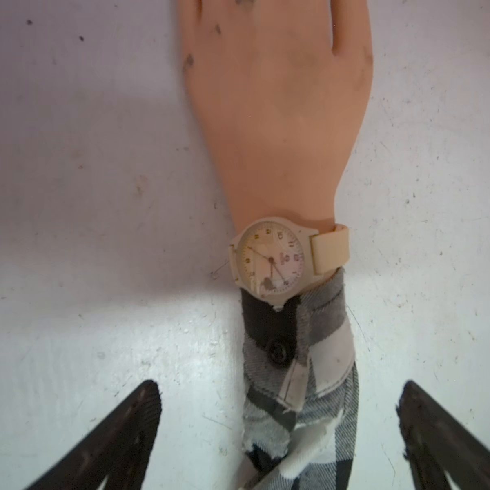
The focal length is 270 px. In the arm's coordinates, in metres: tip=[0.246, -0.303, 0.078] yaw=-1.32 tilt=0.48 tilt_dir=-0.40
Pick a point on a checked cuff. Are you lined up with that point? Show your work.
Checked cuff: at (306, 335)
Where the gripper would land: (257, 362)
Gap right in the picture: about 0.019 m
Gap up in the picture: about 0.013 m
Picture right, in the arm's axes = (cos(yaw), sin(yaw)) = (cos(-1.32), sin(-1.32)) = (0.248, -0.969)
Picture up, in the arm's axes = (-sin(yaw), cos(yaw)) = (0.969, 0.248)
Move = gap right * picture right + gap up * picture up = 0.019 * (0.248, -0.969) + 0.013 * (0.969, 0.248) = (0.017, -0.015) m
Target = tip + move = (0.246, -0.303) + (0.017, -0.015) = (0.263, -0.318) m
Distance to move = sqrt(0.017^2 + (-0.015)^2) = 0.023 m
Lined up (within 0.02 m)? 0.023 >= 0.02, so no
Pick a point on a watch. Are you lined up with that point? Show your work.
Watch: at (270, 260)
Where the gripper would land: (257, 362)
Gap right in the picture: about 0.004 m
Gap up in the picture: about 0.041 m
Picture right, in the arm's axes = (cos(yaw), sin(yaw)) = (cos(-1.32), sin(-1.32)) = (0.248, -0.969)
Picture up, in the arm's axes = (-sin(yaw), cos(yaw)) = (0.969, 0.248)
Move = gap right * picture right + gap up * picture up = 0.004 * (0.248, -0.969) + 0.041 * (0.969, 0.248) = (0.041, 0.006) m
Target = tip + move = (0.246, -0.303) + (0.041, 0.006) = (0.287, -0.297) m
Distance to move = sqrt(0.041^2 + 0.006^2) = 0.041 m
Lined up (within 0.02 m)? 0.041 >= 0.02, so no
